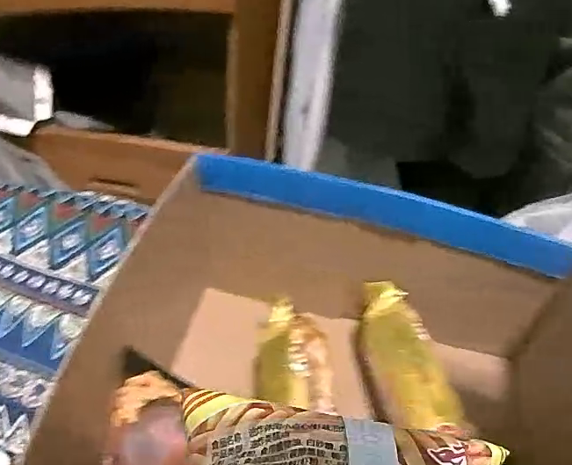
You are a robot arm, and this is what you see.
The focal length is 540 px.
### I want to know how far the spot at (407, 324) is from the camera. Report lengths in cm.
29.4

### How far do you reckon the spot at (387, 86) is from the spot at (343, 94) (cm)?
4.9

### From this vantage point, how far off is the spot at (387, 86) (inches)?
20.3

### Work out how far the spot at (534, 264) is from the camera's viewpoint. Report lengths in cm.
27.5

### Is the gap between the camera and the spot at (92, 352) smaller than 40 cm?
yes

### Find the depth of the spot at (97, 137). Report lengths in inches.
31.3

